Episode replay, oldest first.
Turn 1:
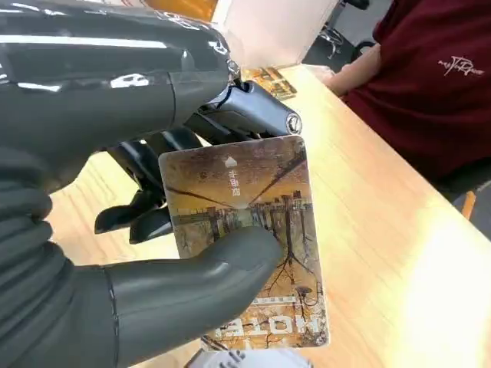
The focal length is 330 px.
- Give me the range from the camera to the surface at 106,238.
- Looks like 0.236 m.
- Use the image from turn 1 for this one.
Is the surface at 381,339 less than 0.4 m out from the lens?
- yes
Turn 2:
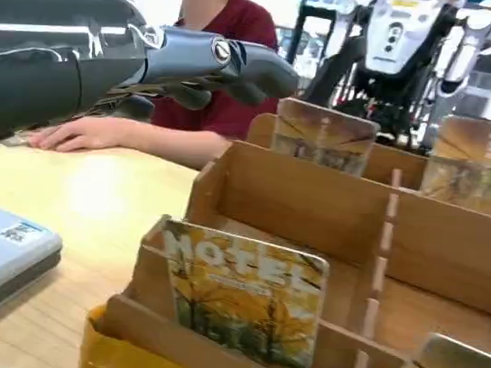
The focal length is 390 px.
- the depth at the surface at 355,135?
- Approximately 0.215 m.
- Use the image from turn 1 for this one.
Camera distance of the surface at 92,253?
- Depth: 0.227 m.
